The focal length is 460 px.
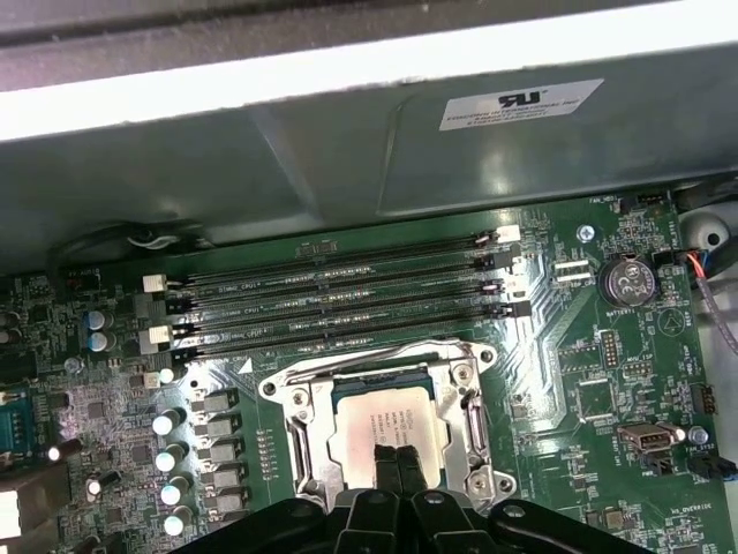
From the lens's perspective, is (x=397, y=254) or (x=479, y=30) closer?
(x=479, y=30)

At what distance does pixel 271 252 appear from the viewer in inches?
7.81

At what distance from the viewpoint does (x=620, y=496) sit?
196mm

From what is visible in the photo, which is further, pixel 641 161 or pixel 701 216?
pixel 701 216

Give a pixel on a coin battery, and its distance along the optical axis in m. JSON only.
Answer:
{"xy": [630, 279], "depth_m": 0.195}

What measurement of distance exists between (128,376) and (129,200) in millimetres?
96

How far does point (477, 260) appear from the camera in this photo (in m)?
0.196

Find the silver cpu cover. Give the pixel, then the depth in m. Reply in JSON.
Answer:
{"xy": [298, 417], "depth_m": 0.192}

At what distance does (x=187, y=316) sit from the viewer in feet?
0.632

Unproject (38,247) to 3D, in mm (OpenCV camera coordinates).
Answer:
(-121, -13, 165)

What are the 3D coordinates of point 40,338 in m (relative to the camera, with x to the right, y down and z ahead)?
(-0.142, 0.024, 0.195)

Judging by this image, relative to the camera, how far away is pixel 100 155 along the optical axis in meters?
0.097

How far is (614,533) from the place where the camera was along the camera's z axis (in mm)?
196

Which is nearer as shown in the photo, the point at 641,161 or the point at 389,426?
the point at 641,161

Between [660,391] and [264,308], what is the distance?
17.8 centimetres

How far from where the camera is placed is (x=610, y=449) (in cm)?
19.7

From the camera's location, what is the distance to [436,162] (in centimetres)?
12.7

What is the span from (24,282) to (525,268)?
0.717ft

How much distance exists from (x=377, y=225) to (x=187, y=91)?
153 mm
